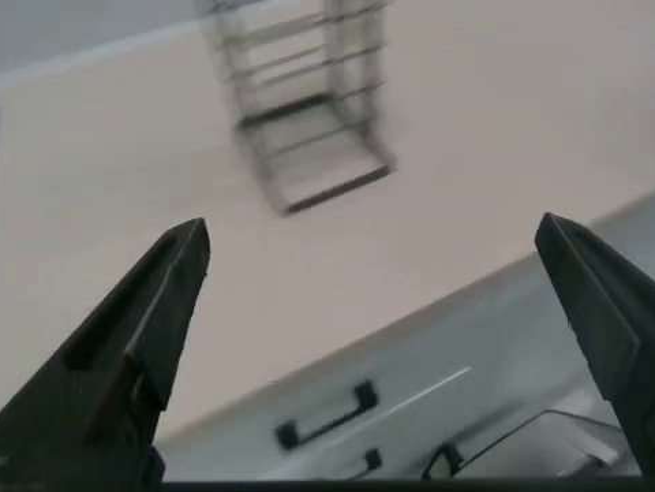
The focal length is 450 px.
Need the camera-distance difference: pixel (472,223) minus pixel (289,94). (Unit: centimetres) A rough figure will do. around -11 centimetres
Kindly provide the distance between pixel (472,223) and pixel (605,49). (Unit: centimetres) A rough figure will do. around 32 centimetres
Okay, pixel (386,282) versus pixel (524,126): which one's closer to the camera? pixel (386,282)
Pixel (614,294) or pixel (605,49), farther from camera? pixel (605,49)
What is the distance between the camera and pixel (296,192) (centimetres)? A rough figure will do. around 35 centimetres
